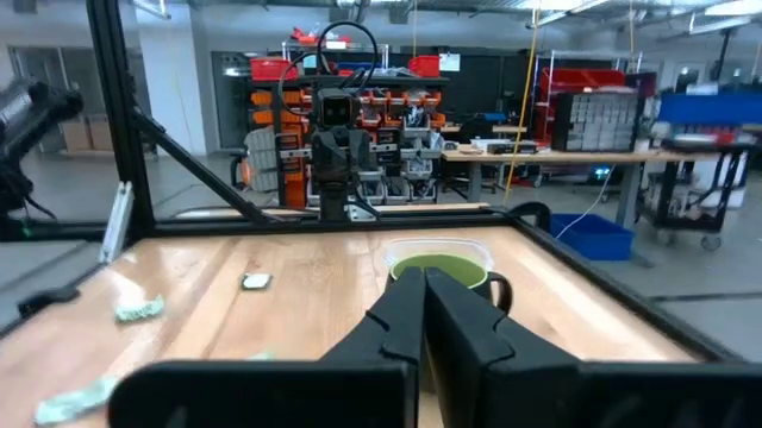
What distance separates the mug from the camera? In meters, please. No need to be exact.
0.35 m
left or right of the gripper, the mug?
right
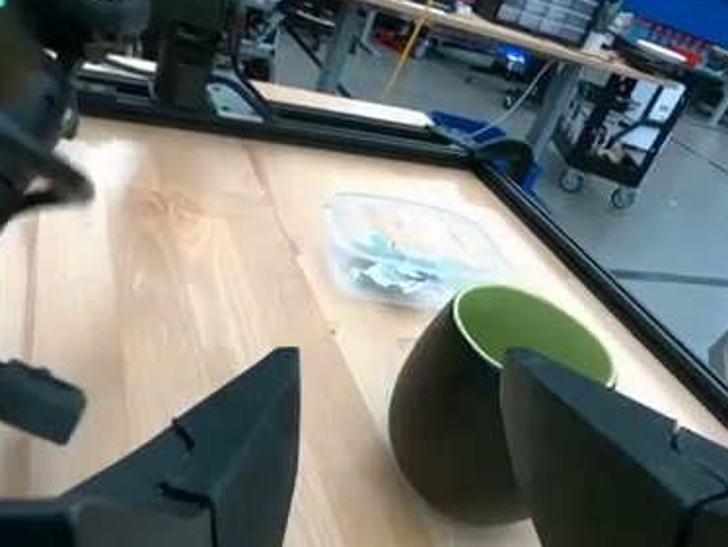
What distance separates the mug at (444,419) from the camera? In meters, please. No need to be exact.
0.30 m
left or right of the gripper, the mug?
right
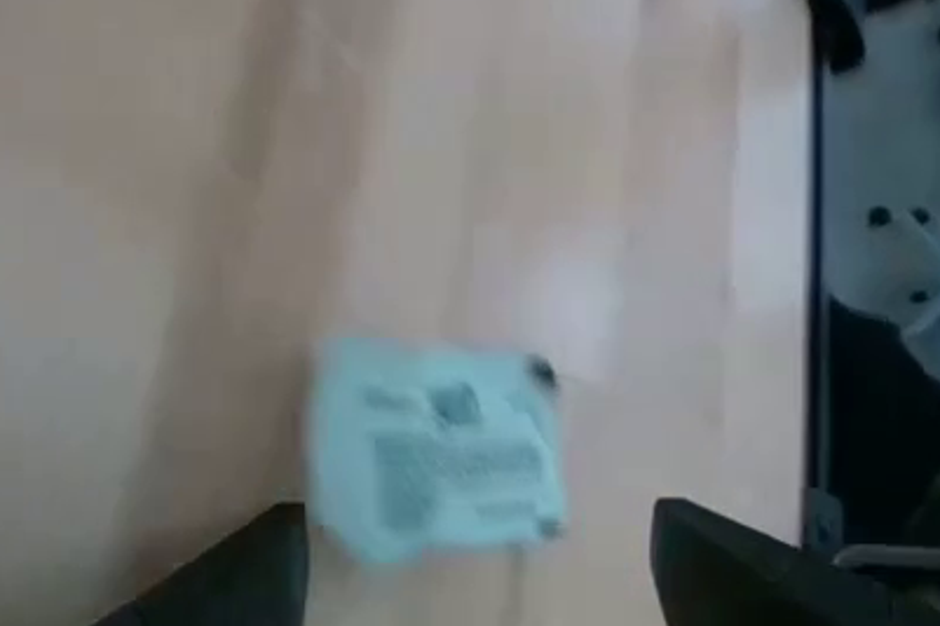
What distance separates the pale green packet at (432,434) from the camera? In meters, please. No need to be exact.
0.11 m
